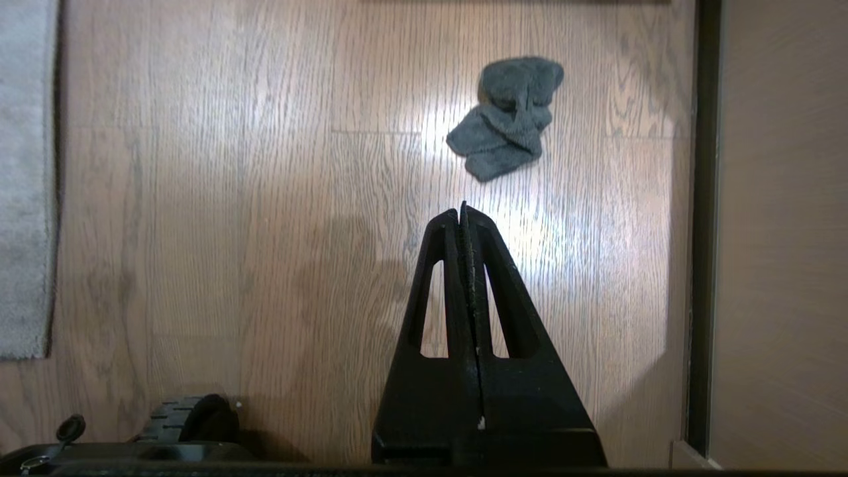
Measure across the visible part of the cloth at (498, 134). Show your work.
Real span: about 18.3 cm
Edges: (476, 177), (541, 57)
Span in the image = sqrt((541 - 476)^2 + (177 - 57)^2) = 136 px
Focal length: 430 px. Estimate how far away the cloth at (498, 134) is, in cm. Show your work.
Depth = focal length * real span / span in the image = 430 * 18.3 / 136 = 57.9 cm
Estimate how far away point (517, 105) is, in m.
0.525
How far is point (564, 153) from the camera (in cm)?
59.3
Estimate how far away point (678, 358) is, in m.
0.575
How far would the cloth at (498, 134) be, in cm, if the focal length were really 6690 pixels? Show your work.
Depth = focal length * real span / span in the image = 6690 * 18.3 / 136 = 900.2 cm
